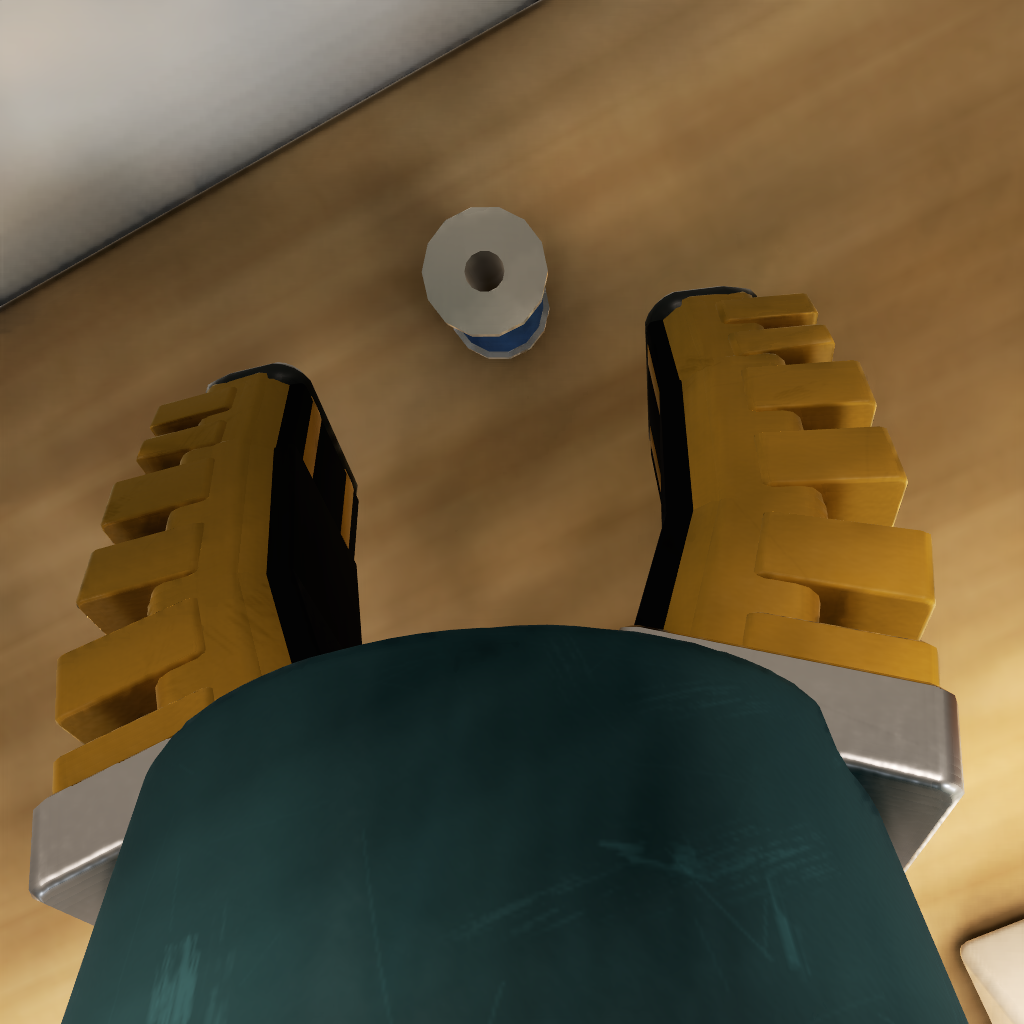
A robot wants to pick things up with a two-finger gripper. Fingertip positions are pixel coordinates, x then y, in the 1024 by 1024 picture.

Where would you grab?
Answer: [[410, 338], [585, 263]]

